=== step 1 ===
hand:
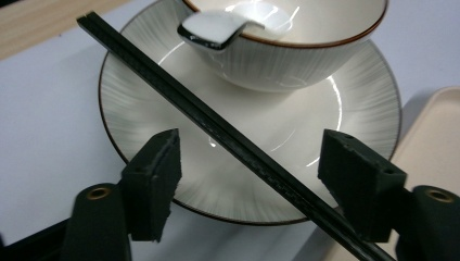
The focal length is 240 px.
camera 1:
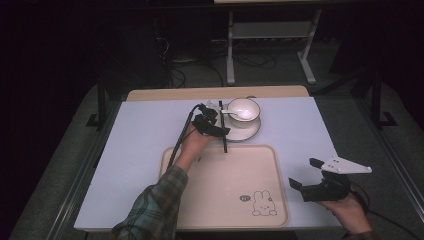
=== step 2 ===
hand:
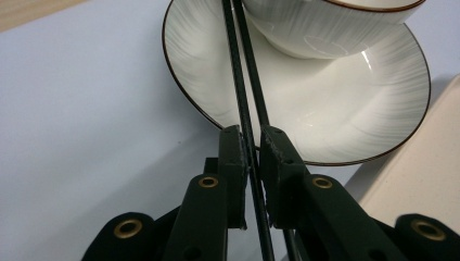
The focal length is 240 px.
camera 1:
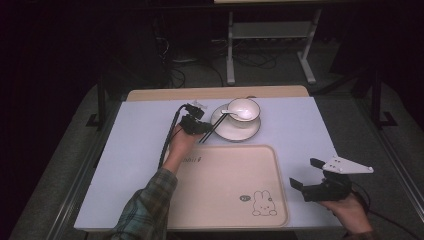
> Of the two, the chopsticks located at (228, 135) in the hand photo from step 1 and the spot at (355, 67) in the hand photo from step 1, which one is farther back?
The spot at (355, 67) in the hand photo from step 1
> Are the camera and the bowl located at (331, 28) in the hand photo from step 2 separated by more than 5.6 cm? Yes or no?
Yes
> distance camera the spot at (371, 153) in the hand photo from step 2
About 12.8 cm
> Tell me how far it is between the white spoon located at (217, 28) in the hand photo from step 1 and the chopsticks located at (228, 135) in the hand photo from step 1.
About 4.6 cm
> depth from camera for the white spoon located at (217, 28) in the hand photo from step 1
About 7.8 cm
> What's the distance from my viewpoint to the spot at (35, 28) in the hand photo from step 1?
About 21.5 cm
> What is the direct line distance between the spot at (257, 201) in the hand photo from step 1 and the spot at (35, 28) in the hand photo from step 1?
About 25.1 cm
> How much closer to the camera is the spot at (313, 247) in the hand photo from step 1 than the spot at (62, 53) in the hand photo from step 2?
3.8 cm
